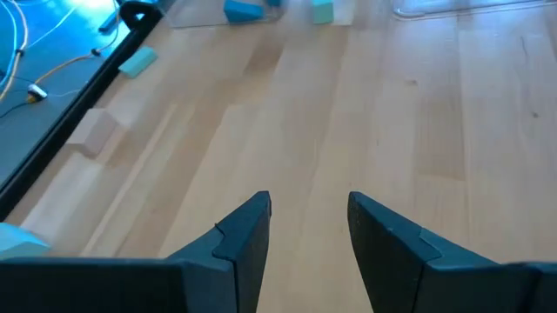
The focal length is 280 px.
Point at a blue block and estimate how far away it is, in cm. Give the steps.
Pixel: (242, 12)
Edge pixels: (224, 11), (264, 11)
Apparent size = 264 - 224 = 40 px
Physical size ~ 6.7 cm
Depth = focal length * physical size / apparent size = 280 * 6.7 / 40 = 46.9 cm
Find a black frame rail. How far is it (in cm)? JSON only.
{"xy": [33, 164], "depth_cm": 39.2}
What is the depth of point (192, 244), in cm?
6.7
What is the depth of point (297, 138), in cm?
33.4
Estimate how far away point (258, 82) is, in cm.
40.4
